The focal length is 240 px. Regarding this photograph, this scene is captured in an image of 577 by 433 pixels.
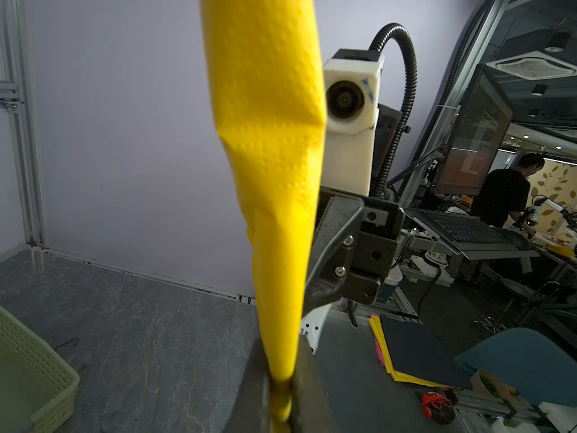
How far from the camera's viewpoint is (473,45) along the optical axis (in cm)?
56.6

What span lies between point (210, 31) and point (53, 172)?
88.6 cm

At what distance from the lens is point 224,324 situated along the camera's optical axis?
2.133ft

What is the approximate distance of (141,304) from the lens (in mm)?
620

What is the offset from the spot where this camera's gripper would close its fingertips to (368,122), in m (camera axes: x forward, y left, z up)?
(0.044, -0.051, 0.099)

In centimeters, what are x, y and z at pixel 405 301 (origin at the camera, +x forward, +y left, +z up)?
(102.6, -47.6, -32.4)

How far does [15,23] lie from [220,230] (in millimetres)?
635

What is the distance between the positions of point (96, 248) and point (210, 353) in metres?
0.49

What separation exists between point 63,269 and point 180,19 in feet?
2.21

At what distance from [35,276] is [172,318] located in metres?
0.36

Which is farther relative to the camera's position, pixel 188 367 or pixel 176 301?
pixel 176 301

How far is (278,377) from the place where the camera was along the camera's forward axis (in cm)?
7.0

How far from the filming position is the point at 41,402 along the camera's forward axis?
39.4 centimetres

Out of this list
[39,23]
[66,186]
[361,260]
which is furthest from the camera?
[66,186]

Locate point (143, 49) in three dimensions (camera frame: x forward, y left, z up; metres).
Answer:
(0.550, 0.342, 0.368)

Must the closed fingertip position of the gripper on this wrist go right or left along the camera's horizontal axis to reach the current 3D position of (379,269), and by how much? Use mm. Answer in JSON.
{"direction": "right", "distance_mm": 69}

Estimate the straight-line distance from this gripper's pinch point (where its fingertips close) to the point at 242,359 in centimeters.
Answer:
56.6

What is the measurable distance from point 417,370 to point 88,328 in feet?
2.74

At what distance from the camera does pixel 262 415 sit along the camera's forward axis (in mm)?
61

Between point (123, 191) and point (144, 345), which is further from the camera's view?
point (123, 191)

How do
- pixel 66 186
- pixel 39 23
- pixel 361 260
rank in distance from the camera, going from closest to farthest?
1. pixel 361 260
2. pixel 39 23
3. pixel 66 186

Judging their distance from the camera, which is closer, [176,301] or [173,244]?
[176,301]

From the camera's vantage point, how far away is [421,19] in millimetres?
564

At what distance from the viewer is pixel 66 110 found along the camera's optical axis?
58.9 centimetres

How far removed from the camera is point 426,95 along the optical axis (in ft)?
2.05

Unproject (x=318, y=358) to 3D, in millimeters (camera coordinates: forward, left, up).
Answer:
(651, -78, -349)

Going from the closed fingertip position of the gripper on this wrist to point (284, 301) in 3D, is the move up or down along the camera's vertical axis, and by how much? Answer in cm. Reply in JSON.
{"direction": "up", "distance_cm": 3.0}
